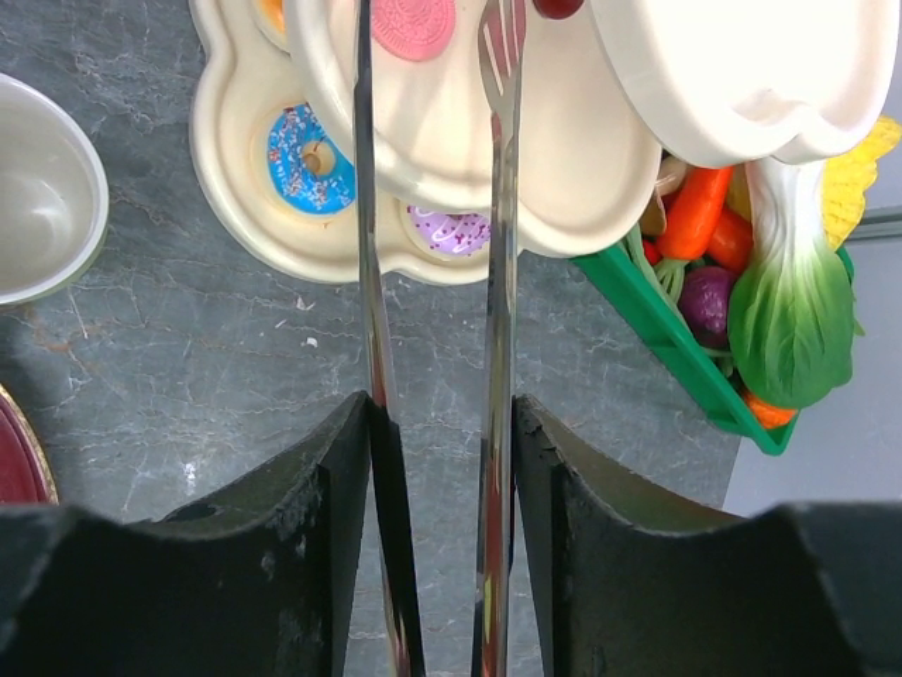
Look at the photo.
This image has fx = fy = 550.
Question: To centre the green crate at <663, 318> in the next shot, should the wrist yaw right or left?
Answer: right

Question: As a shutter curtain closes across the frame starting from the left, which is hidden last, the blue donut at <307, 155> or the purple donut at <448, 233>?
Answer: the purple donut

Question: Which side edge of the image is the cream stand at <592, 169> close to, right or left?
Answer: right

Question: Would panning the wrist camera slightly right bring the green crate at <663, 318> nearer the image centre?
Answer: yes

